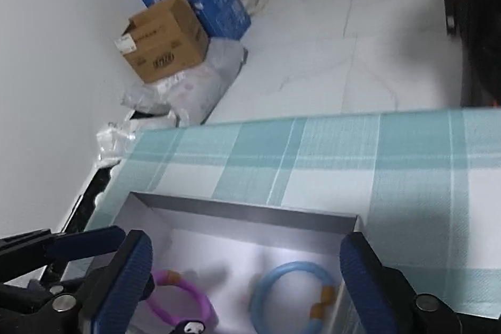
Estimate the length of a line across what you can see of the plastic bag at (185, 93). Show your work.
Actual size ≈ 40.7 cm
Edge pixels: (151, 114), (244, 58)
Apparent size = √((244 - 151)² + (114 - 58)²) = 109 px
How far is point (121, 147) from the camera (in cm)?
107.0
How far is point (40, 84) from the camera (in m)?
0.896
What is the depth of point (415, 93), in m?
0.800
